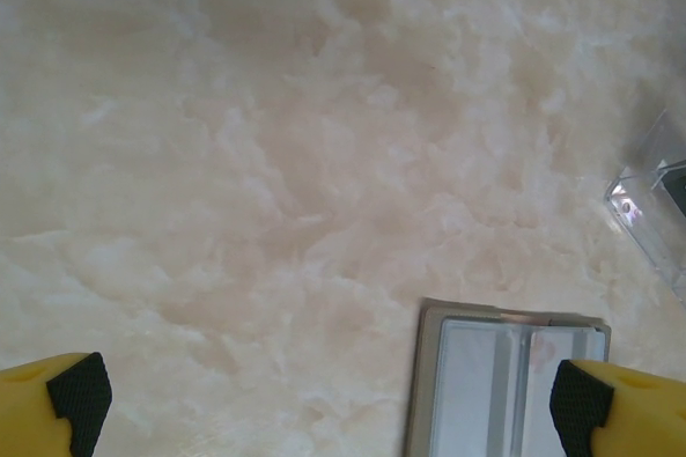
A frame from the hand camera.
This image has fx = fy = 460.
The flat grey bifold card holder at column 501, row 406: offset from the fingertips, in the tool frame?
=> Right: 10.8 centimetres, down: 16.2 centimetres, forward: 13.3 centimetres
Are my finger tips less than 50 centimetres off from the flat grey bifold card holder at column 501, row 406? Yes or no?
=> Yes
